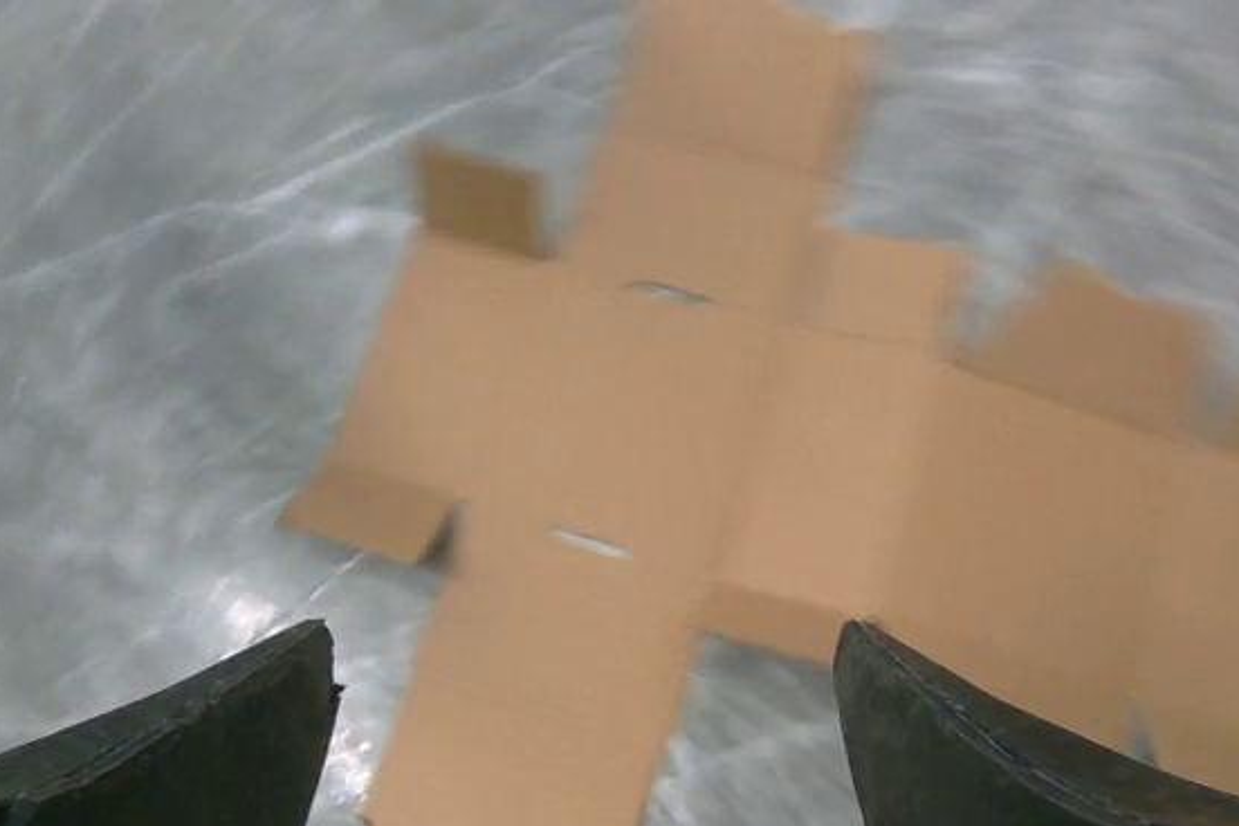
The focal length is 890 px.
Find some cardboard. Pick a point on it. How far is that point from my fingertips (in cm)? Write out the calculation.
Where the fingertips would meet: at (582, 644), depth ≈ 14.9 cm
Cardboard: at (670, 427), depth ≈ 34.2 cm
Forward = object depth − fingertip depth = 34.2 − 14.9 = 19.3 cm
Right of the fingertips ≈ 2.7 cm
Down from the fingertips ≈ -6.0 cm
Distance = √(forward² + right² + down²) = √(19.3² + 2.7² + (-6.0)²) = 20.4 cm
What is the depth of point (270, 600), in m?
0.334
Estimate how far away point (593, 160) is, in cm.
36.4
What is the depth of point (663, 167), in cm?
36.3
